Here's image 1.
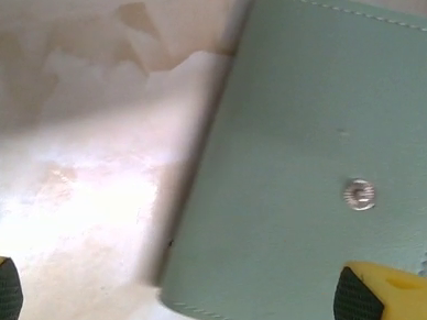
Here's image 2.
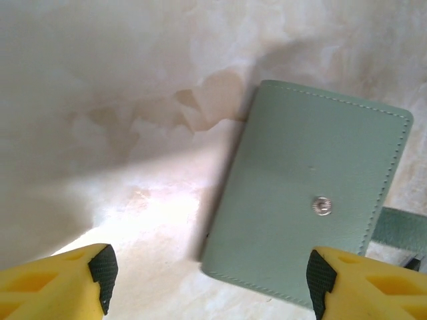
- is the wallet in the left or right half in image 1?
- right
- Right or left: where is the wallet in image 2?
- right
